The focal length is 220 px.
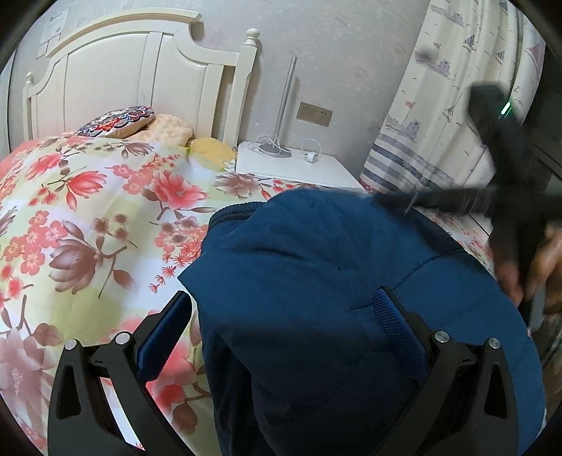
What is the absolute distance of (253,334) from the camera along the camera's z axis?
0.297 ft

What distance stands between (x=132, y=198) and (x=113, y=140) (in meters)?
0.17

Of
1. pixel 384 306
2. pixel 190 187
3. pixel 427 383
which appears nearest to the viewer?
pixel 427 383

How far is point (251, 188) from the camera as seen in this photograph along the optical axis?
326 millimetres

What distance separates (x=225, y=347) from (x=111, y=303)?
0.11 metres

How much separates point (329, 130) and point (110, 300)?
1147 millimetres

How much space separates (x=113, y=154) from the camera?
221 mm

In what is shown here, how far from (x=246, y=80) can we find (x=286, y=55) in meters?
0.23

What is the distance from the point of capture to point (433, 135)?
2.197ft

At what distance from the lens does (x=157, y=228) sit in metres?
0.21

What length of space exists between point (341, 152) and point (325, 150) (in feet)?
0.32

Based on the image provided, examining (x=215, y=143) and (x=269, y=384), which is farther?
(x=215, y=143)

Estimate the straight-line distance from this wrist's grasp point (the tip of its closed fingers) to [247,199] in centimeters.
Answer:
19.5

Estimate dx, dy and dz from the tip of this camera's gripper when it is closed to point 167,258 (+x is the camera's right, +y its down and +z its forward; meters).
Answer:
(-0.111, -0.009, 0.058)

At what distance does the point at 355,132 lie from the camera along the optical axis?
105.1 centimetres

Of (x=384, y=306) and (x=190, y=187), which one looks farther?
(x=190, y=187)

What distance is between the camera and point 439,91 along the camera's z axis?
59.9cm

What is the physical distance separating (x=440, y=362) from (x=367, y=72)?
48.48 inches

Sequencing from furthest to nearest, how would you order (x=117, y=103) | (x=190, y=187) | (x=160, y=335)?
1. (x=117, y=103)
2. (x=190, y=187)
3. (x=160, y=335)

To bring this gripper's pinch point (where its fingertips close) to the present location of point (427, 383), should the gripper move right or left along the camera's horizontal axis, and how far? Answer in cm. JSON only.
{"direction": "right", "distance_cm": 4.4}

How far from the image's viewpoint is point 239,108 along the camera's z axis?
2.784 feet

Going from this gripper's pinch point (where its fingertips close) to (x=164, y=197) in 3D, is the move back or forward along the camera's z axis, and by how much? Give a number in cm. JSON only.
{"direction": "forward", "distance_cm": 10.9}

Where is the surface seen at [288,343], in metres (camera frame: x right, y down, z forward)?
(0.003, 0.050, 0.089)

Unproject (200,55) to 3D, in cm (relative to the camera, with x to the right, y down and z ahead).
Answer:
(-35.4, -76.7, 65.6)

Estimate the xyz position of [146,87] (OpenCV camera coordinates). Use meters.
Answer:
(-0.634, -0.677, 0.690)

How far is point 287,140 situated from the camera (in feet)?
3.40
